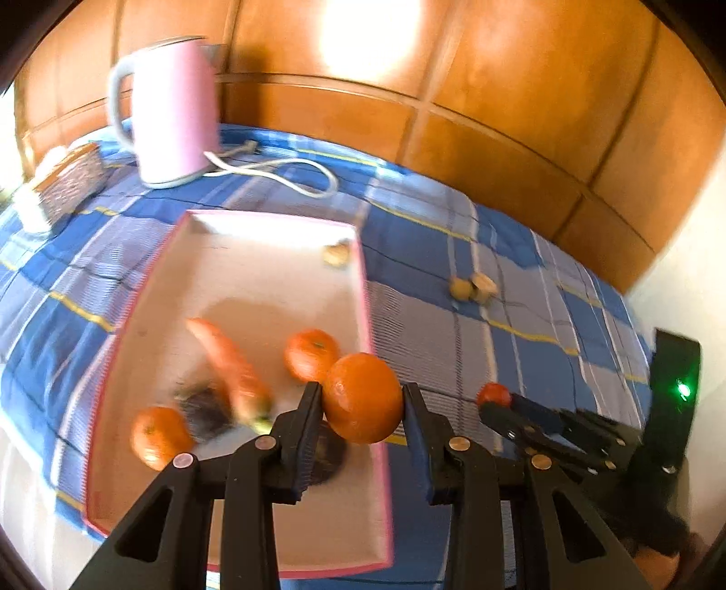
Q: Out of the point at <375, 461> and the point at <404, 447>, which is closer in?
A: the point at <375, 461>
Q: distance from camera to the point at <350, 474> (inches)?
A: roughly 6.4 inches
Q: Let me know the depth of the point at <441, 121>. (in inches)
A: roughly 15.5 inches
Q: Along the viewing direction, how far away is the point at <529, 421> (inches)?
A: roughly 6.2 inches
